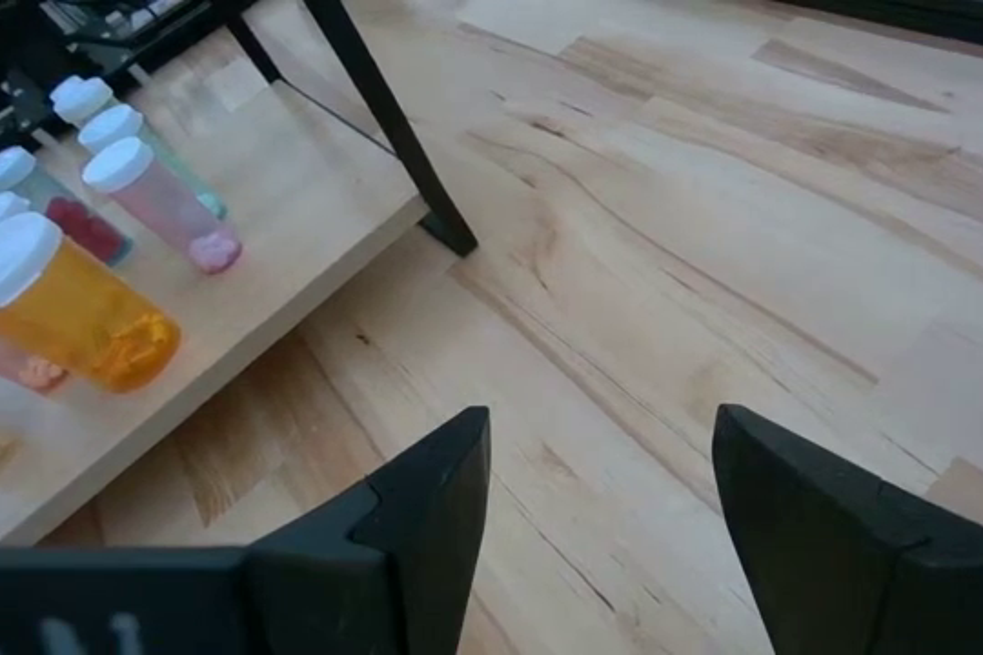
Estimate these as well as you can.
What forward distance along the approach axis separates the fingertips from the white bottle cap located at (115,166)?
0.15 metres along the approach axis.
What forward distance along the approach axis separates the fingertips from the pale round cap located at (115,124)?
0.18 metres along the approach axis.
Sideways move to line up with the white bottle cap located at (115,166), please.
My estimate is 0.18 metres to the left.
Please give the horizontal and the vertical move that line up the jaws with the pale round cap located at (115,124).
Needs 0.20 metres to the left and 0.05 metres up to point at the pale round cap located at (115,124).
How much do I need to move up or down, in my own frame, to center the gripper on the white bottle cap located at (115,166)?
Approximately 0.03 metres up.
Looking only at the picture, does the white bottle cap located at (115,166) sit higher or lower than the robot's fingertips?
In the picture, the white bottle cap located at (115,166) appears higher than the robot's fingertips.
